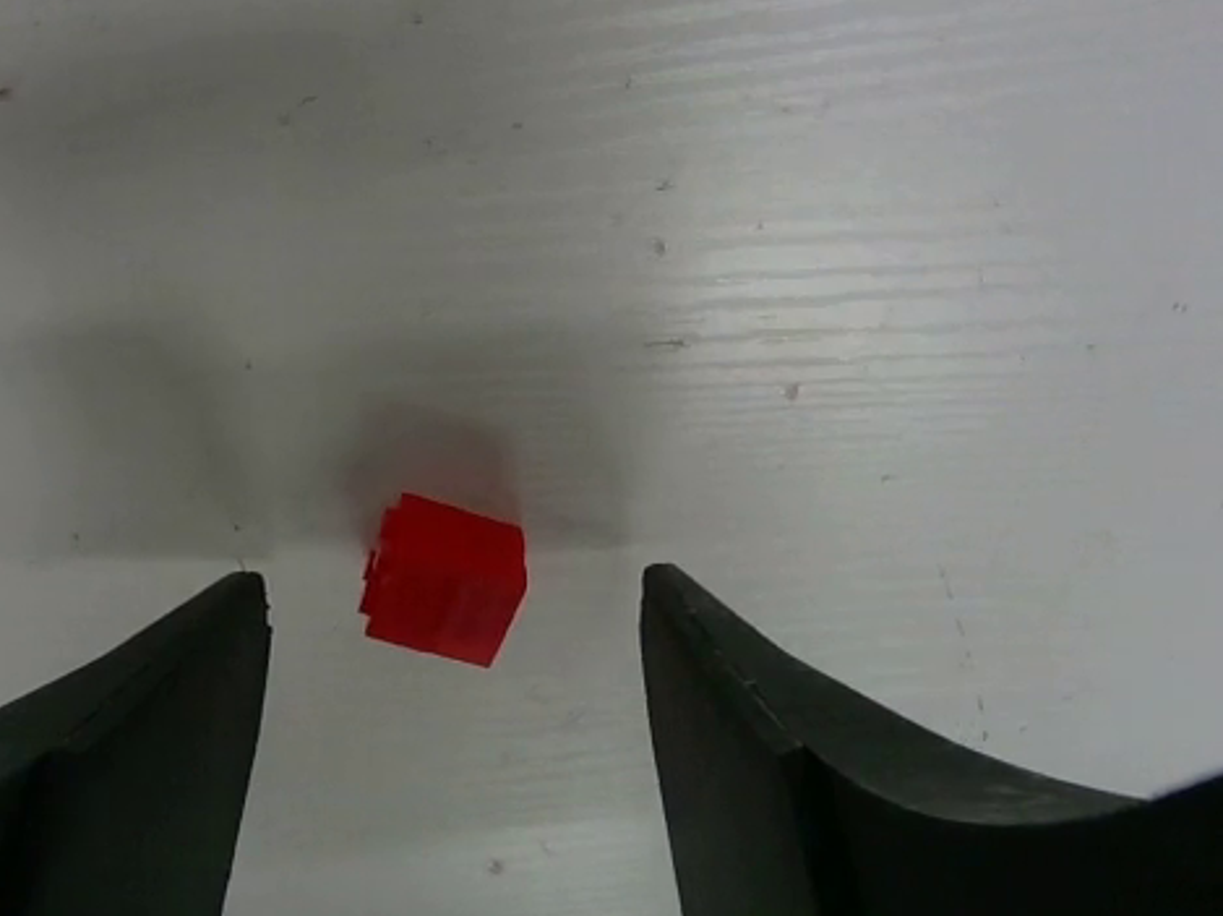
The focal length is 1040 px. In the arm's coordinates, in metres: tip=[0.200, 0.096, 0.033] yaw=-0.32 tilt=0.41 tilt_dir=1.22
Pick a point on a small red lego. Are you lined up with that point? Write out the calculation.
Small red lego: at (447, 567)
Going straight down, the gripper lands at: (454, 589)
Error right in the picture ≈ -0.001 m
Error up in the picture ≈ 0.006 m
Picture right, in the arm's axes = (cos(yaw), sin(yaw)) = (cos(-0.32), sin(-0.32)) = (0.949, -0.315)
Picture up, in the arm's axes = (-sin(yaw), cos(yaw)) = (0.315, 0.949)
Move = error right × picture right + error up × picture up = -0.001 × (0.949, -0.315) + 0.006 × (0.315, 0.949) = (0.001, 0.006) m
Target = tip + move = (0.200, 0.096) + (0.001, 0.006) = (0.201, 0.102) m
Length of the move = √(0.001² + 0.006²) = 0.006 m
Lined up (within 0.02 m)? 0.006 < 0.02, so yes
